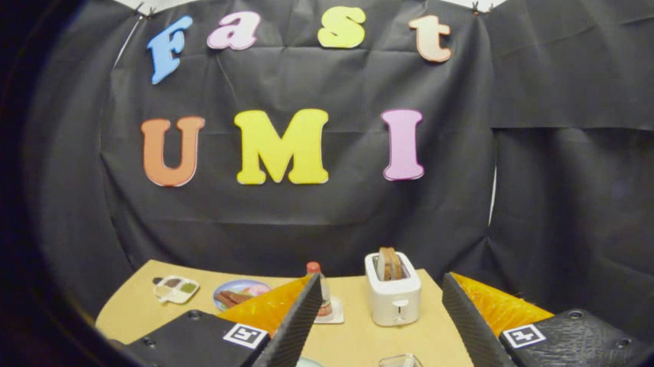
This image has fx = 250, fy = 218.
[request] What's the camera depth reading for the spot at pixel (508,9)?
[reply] 54.1 cm
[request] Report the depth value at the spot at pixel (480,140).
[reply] 81.1 cm
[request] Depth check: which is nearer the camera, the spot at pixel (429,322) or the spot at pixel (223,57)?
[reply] the spot at pixel (429,322)
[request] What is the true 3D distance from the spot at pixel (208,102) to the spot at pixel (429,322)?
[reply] 113.9 cm
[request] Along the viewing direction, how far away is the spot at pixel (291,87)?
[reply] 85.5 cm
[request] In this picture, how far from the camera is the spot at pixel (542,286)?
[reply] 52.3 cm
